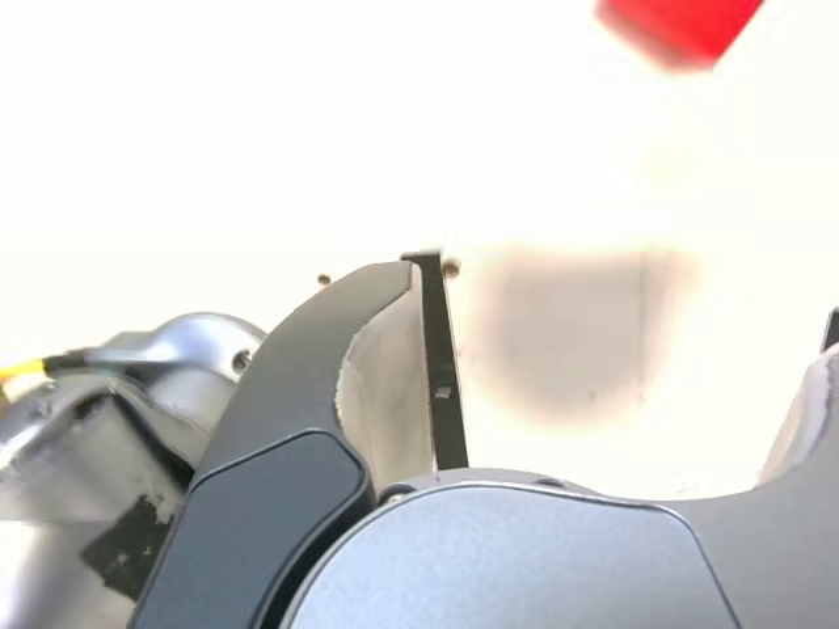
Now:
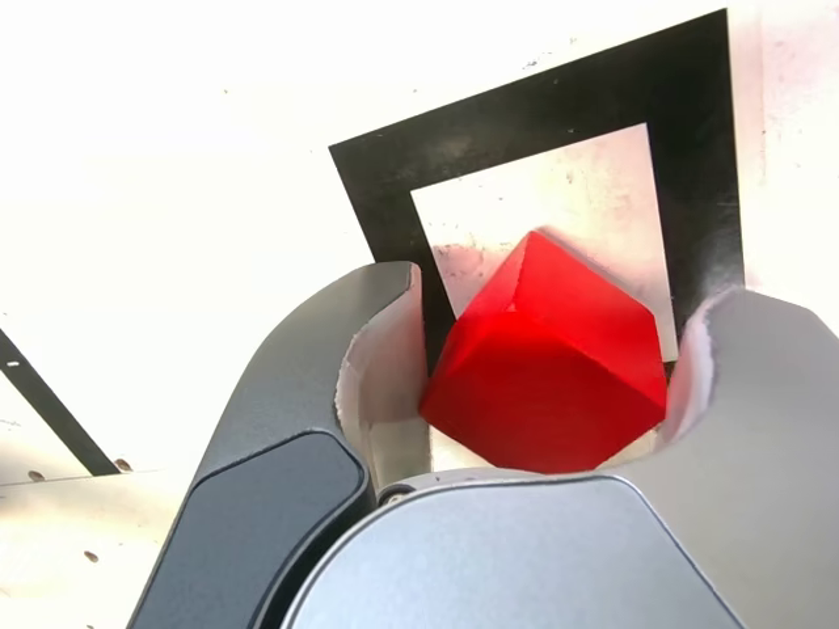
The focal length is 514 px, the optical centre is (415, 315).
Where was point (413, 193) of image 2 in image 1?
out of view
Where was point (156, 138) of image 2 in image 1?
[707, 281]
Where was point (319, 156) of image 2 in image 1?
[814, 315]
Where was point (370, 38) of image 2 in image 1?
out of view
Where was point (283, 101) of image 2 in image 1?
[813, 282]
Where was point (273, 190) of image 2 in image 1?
[768, 326]
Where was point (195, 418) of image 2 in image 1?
[584, 455]
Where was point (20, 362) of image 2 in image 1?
[450, 395]
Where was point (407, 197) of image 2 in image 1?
out of view
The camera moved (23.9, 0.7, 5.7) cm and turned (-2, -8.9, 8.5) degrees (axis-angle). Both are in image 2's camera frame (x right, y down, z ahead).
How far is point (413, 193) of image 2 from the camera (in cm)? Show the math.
Same point in image 1: out of view, so can't triangulate
Depth by eye: about 14.2 cm
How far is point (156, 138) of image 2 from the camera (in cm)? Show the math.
Same point in image 1: (707, 281)
Lens distortion: small
Corrected for the turn = (707, 281) rotated by (2, 8.9, -8.5) degrees = (814, 204)
Disparity in x = 814 - 156 = 658 px
Pixels from centre = 814 - 415 = 399 px
Depth = (focal length * move right - pixels from centre * move ahead) / disparity = (514 * 23.9 - 399 * 5.7) / 658 = (12284.6 - 2274.3) / 658 = 10010.3 / 658 = 15.2 cm
